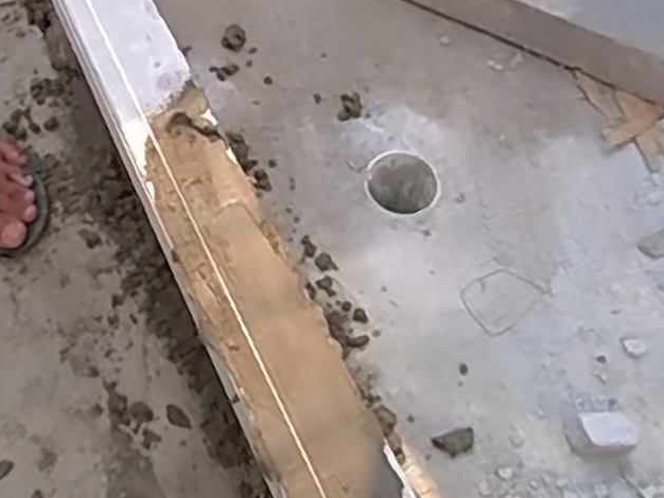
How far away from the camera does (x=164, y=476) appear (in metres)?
0.77

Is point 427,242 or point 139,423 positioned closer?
point 139,423

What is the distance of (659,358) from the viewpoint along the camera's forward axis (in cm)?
84.0

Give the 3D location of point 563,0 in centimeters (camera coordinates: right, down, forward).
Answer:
(25.1, -27.1, 93.1)

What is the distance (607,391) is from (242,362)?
1.286 ft

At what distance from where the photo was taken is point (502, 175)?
0.93 m

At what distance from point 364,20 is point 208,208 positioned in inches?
18.23

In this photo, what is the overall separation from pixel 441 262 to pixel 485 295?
0.05m

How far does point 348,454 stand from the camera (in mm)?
575

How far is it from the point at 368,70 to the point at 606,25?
0.849 feet

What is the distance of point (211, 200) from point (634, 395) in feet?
1.45

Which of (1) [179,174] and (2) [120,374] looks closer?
(1) [179,174]

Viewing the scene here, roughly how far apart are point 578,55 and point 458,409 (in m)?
0.42

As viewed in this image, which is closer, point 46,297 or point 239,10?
point 46,297

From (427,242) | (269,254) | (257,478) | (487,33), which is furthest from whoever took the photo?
(487,33)

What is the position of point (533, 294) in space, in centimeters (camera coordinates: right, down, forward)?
(19.5, 4.3, 85.9)

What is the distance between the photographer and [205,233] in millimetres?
636

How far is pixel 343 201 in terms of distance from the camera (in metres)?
0.90

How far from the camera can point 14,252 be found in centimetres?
85.4

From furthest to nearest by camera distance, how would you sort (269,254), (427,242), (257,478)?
1. (427,242)
2. (257,478)
3. (269,254)

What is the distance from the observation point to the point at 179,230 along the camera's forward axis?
63.7cm

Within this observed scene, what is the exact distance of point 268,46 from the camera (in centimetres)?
98.5

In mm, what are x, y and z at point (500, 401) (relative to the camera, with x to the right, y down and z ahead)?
(153, 139, 814)
